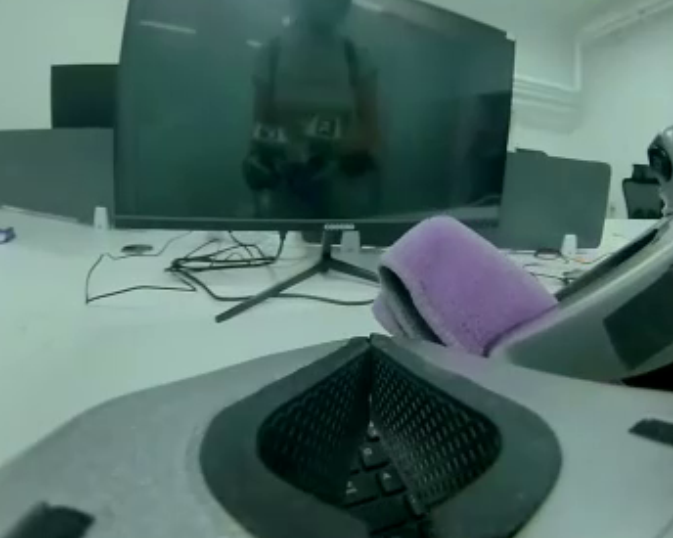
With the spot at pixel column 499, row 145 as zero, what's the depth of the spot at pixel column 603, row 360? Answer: Roughly -36.3 centimeters.
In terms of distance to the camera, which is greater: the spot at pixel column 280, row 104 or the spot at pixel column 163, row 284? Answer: The spot at pixel column 163, row 284 is more distant.
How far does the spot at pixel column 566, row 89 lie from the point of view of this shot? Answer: 247.3 centimeters, roughly.
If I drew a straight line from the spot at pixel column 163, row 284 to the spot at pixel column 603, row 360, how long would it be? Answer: approx 51.0 centimeters
